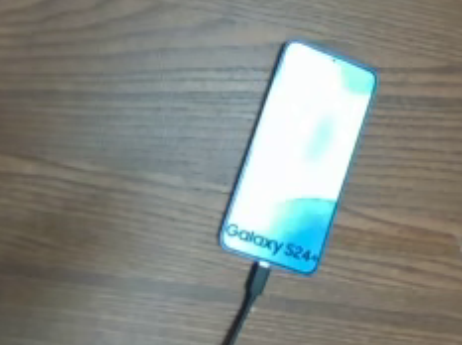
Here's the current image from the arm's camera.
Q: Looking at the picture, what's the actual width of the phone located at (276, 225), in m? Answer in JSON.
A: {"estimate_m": 0.07}
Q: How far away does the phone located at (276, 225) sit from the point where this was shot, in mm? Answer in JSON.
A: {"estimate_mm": 459}
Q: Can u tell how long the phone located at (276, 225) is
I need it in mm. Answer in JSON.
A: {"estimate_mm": 154}
